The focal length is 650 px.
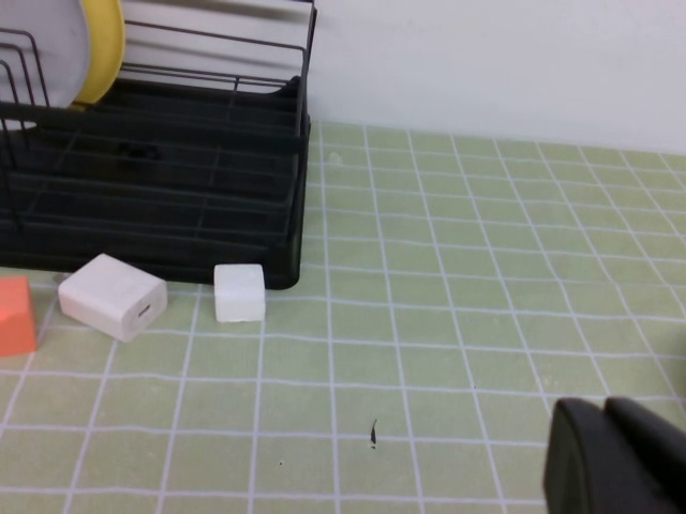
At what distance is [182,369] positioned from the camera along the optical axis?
1.444ft

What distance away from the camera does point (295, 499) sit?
386 mm

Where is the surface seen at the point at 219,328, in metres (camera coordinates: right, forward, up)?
(-0.089, 0.474, -0.042)

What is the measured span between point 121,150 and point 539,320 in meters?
0.400

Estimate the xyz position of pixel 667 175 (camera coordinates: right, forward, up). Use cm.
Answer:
(38.0, 76.5, 11.2)

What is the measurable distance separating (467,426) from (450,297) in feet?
0.420

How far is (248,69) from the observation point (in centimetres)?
70.8

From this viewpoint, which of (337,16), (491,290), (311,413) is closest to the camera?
(311,413)

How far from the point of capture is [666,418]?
48.1cm

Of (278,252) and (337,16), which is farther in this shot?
(337,16)

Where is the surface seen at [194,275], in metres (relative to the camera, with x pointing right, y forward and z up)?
(-0.112, 0.498, -0.004)

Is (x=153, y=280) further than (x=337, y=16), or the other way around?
(x=337, y=16)

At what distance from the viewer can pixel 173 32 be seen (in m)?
0.677

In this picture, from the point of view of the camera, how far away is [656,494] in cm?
8.5

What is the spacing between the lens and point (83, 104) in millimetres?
622

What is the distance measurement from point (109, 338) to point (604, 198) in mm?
523

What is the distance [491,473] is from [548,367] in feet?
0.374

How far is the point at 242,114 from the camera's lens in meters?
0.676

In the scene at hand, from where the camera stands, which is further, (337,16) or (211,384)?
(337,16)

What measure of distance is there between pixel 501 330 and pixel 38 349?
340mm

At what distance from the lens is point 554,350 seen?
1.686 feet

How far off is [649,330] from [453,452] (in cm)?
23.2

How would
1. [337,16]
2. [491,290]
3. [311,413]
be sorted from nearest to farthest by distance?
[311,413], [491,290], [337,16]
